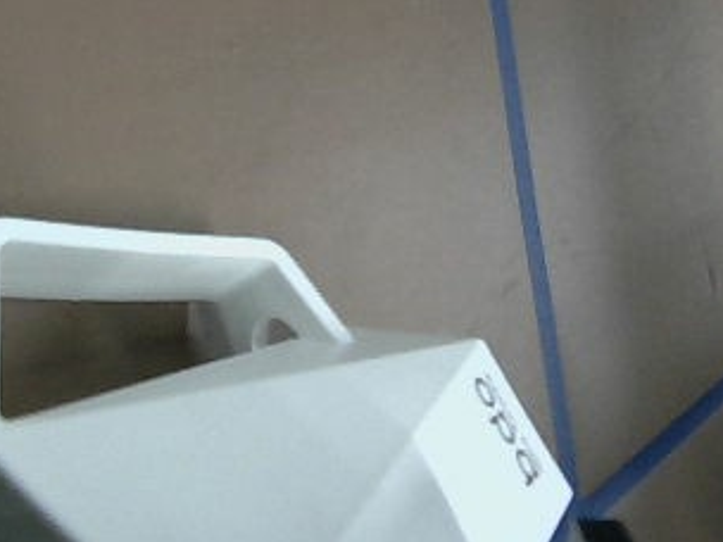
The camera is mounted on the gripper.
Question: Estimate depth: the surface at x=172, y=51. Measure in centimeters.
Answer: 21.8cm

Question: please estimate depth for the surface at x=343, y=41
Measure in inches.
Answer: 10.4in

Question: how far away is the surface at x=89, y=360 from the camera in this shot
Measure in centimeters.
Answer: 20.0cm

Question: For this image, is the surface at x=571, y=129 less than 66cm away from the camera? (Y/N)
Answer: Y

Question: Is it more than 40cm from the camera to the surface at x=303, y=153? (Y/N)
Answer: N

